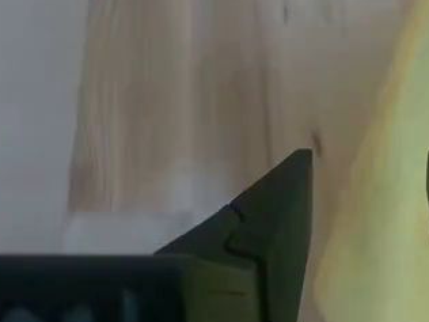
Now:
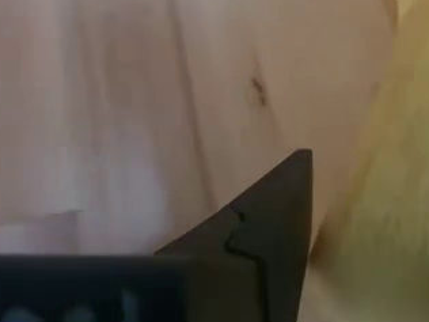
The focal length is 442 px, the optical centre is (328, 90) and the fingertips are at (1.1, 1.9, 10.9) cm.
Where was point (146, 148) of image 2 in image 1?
[236, 170]
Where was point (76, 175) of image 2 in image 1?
[193, 182]
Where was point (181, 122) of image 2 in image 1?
[261, 157]
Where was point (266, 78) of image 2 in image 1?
[322, 136]
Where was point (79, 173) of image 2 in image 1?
[194, 181]
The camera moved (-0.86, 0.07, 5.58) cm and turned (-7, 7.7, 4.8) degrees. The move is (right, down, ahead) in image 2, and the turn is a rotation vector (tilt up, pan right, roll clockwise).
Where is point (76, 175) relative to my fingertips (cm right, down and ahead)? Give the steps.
Match in image 1: (193, 182)
Lens distortion: small
Without the rotation = (193, 182) rotated by (7, -7.7, -4.8) degrees = (135, 144)
Shift in x = 135 - 76 = 59 px
Pixels from centre = 135 - 328 = -193 px
Depth = (focal length × move right - pixels from centre × move ahead) / shift = (442 × (-0.86) - (-193) × 5.58) / 59 = (-380.12 - (-1076.94)) / 59 = 696.82 / 59 = 11.8 cm
Right of the camera = (x - centre x) × depth / focal length = (76 - 328) × 11.8 / 442 = -6.7 cm
Down from the camera = (y - centre y) × depth / focal length = (175 - 90) × 11.8 / 442 = 2.3 cm
From the fingertips = (right, down, depth) - fingertips = (-6.7, 2.3, 11.8) - (1.1, 1.9, 10.9) = (-7.8, 0.4, 0.9) cm
Between the fingers? no
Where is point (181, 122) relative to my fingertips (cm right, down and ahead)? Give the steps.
Match in image 1: (261, 157)
Lens distortion: small
Without the rotation = (261, 157) rotated by (7, -7.7, -4.8) degrees = (204, 112)
Shift in x = 204 - 181 = 23 px
Pixels from centre = 204 - 328 = -124 px
Depth = (focal length × move right - pixels from centre × move ahead) / shift = (442 × (-0.86) - (-124) × 5.58) / 23 = (-380.12 - (-691.92)) / 23 = 311.8 / 23 = 13.6 cm
Right of the camera = (x - centre x) × depth / focal length = (181 - 328) × 13.6 / 442 = -4.5 cm
Down from the camera = (y - centre y) × depth / focal length = (122 - 90) × 13.6 / 442 = 1.0 cm
From the fingertips = (right, down, depth) - fingertips = (-4.5, 1.0, 13.6) - (1.1, 1.9, 10.9) = (-5.6, -0.9, 2.7) cm
Between the fingers? no
